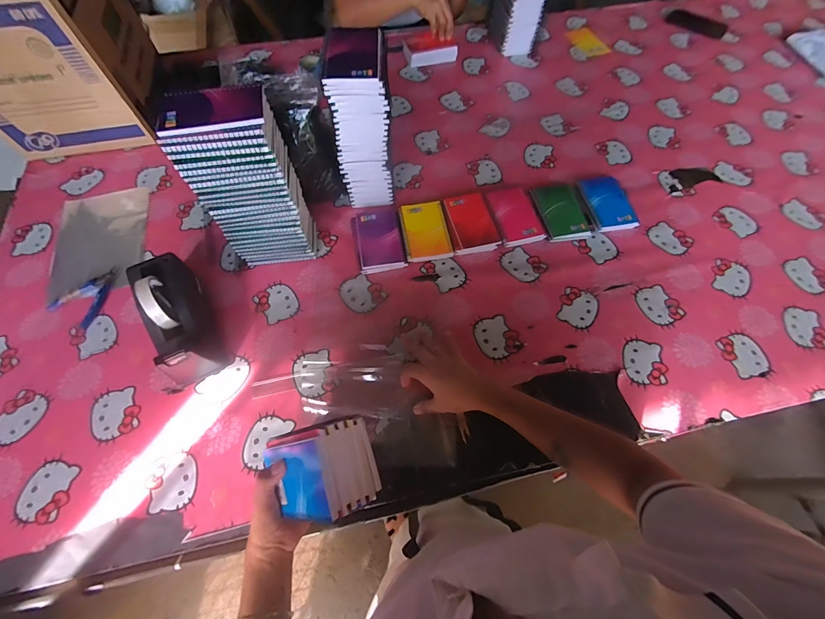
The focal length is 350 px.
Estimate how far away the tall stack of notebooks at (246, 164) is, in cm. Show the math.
Edge pixels: (202, 89), (269, 264)
Actual span parallel to the image plane: about 31.3 cm
Span in pixels = sqrt((269 - 202)^2 + (264 - 89)^2) = 187 px
Depth = focal length * actual span / span in pixels = 350 * 31.3 / 187 = 58.6 cm
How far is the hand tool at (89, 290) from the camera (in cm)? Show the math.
Edge pixels: (49, 309), (115, 269)
Actual span parallel to the image plane: about 14.3 cm
Span in pixels = sqrt((115 - 49)^2 + (309 - 269)^2) = 77 px
Depth = focal length * actual span / span in pixels = 350 * 14.3 / 77 = 65.0 cm
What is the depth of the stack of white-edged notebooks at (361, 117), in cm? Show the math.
Edge pixels: (349, 28), (365, 207)
Actual span parallel to the image plane: about 33.4 cm
Span in pixels = sqrt((365 - 349)^2 + (207 - 28)^2) = 180 px
Depth = focal length * actual span / span in pixels = 350 * 33.4 / 180 = 64.9 cm
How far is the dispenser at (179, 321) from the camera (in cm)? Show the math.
Edge pixels: (153, 256), (203, 379)
Actual span parallel to the image plane: about 21.6 cm
Span in pixels = sqrt((203 - 153)^2 + (379 - 256)^2) = 133 px
Depth = focal length * actual span / span in pixels = 350 * 21.6 / 133 = 56.8 cm
